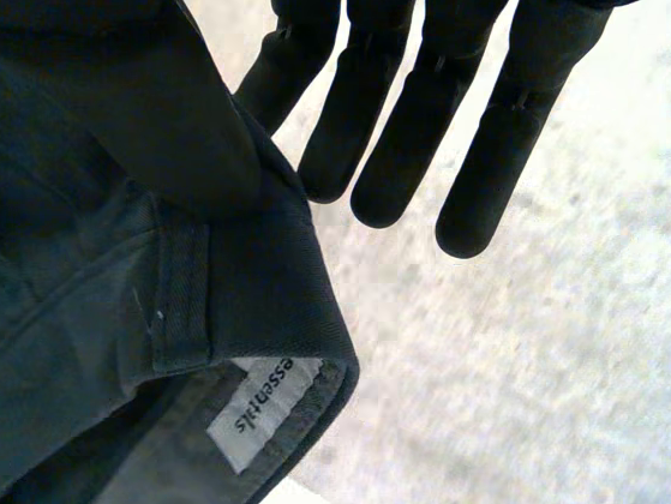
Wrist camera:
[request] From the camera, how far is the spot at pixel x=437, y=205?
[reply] approximately 74.0 cm
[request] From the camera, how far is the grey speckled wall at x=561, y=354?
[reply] approximately 69.5 cm
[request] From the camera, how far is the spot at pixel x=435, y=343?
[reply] approximately 73.8 cm
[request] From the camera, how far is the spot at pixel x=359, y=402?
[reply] approximately 76.5 cm
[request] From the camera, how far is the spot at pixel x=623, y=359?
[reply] approximately 67.6 cm
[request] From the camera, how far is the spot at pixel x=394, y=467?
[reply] approximately 75.0 cm
